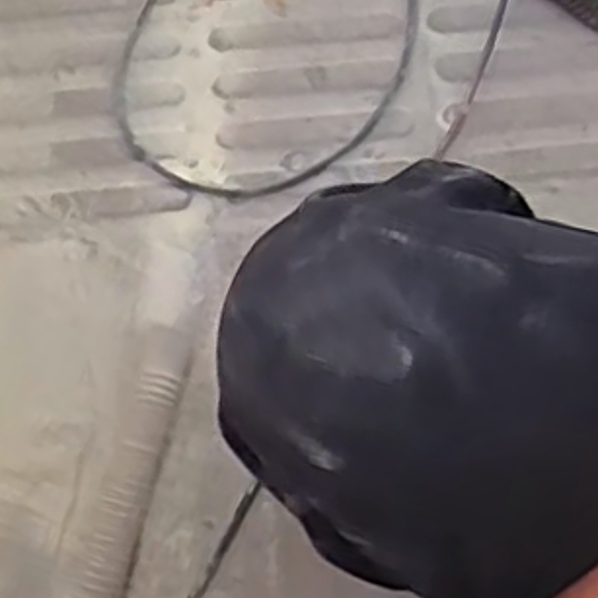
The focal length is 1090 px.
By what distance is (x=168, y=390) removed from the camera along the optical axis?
0.883 metres

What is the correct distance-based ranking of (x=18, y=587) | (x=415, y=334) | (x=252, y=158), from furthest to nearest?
1. (x=252, y=158)
2. (x=18, y=587)
3. (x=415, y=334)

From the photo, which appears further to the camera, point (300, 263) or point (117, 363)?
point (117, 363)

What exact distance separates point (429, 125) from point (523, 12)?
0.142m

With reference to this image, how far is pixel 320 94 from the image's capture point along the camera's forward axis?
0.977m

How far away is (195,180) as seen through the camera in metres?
0.955

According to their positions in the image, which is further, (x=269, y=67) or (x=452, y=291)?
(x=269, y=67)

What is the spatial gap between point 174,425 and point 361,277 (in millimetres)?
540

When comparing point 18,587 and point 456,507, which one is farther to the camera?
point 18,587

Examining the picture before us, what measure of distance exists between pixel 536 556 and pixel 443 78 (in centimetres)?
64.5

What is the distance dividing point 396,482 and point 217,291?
55.6 cm

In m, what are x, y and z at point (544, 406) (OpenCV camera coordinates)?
(0.085, 0.037, 0.381)

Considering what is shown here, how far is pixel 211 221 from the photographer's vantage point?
0.946 metres

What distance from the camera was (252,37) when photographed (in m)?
0.994

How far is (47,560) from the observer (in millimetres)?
874

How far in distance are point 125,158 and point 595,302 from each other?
635 mm

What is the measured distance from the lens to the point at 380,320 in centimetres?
37.3

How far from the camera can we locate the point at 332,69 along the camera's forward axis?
98.3cm

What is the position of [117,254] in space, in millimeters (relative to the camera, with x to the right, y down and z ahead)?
(-156, -39, 941)

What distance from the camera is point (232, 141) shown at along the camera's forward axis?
38.02 inches

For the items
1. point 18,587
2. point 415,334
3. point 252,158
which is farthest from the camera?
point 252,158

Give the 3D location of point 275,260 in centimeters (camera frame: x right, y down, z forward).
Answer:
(-0.9, -1.5, 41.1)

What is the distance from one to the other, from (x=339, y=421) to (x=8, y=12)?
29.77 inches
